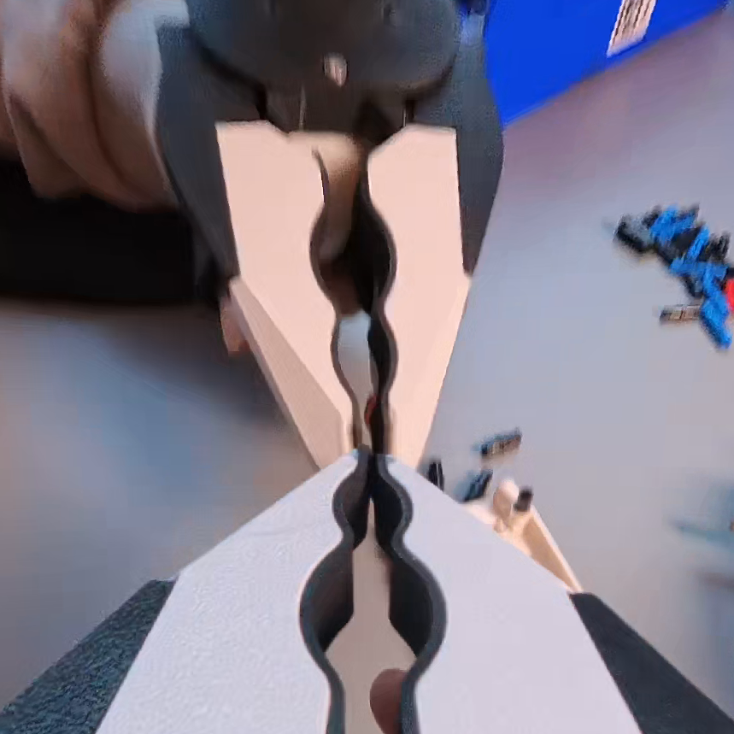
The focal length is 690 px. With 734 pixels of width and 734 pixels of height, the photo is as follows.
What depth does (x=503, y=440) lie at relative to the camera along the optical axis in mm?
258

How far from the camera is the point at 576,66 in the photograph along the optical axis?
453mm

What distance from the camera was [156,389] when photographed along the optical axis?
0.946ft

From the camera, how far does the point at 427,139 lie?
0.203 meters

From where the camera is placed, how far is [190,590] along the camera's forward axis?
0.297 ft

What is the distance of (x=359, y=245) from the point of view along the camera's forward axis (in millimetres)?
206

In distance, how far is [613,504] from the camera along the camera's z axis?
0.242 m

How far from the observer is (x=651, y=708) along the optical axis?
0.231 feet
